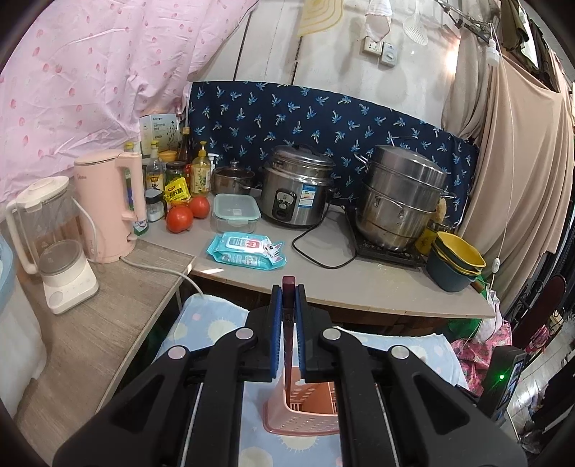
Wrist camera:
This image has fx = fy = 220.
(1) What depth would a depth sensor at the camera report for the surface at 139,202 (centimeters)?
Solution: Around 39.1 cm
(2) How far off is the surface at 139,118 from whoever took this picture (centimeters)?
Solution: Around 64.0 cm
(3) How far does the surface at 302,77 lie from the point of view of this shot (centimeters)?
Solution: Around 84.9 cm
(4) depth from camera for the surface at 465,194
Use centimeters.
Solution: Around 80.7 cm
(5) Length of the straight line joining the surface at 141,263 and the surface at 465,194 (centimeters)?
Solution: Around 128.5 cm
